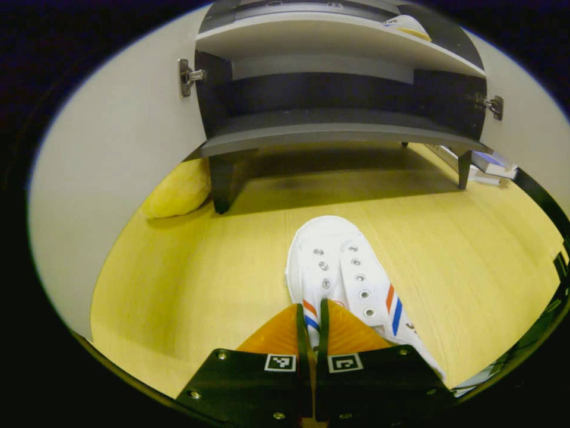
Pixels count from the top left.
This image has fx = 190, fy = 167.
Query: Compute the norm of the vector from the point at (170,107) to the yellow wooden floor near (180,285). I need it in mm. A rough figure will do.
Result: 225 mm
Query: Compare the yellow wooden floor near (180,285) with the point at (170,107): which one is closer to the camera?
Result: The point at (170,107)
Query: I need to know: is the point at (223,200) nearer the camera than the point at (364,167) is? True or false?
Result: True
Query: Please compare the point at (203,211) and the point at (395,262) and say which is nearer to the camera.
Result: The point at (395,262)
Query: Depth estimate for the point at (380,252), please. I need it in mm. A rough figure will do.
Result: 194 mm
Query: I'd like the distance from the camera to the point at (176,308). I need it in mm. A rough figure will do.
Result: 175 mm
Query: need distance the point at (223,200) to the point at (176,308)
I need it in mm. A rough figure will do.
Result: 186 mm
